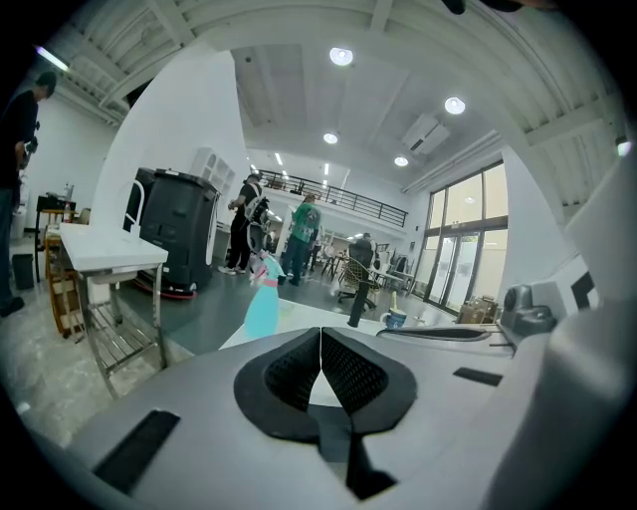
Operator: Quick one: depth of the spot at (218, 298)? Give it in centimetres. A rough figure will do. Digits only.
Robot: 128
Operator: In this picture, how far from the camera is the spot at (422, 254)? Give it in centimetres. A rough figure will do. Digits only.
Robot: 518
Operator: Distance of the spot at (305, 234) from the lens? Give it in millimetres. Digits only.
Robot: 2494
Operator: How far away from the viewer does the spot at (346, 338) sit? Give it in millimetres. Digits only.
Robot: 86
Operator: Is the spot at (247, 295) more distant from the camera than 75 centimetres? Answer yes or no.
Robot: yes
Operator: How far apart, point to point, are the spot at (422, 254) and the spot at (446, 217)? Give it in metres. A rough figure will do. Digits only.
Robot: 1.64
